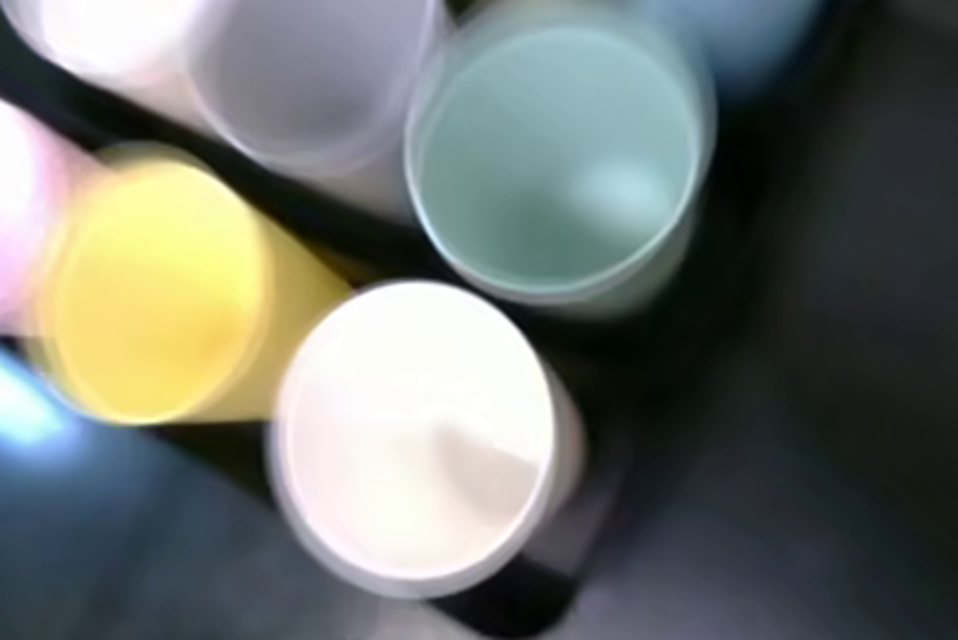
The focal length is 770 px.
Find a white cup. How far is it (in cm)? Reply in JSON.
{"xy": [425, 451], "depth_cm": 19.6}
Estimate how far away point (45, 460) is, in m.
0.32
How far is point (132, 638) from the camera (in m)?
0.30
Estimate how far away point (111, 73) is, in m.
0.23
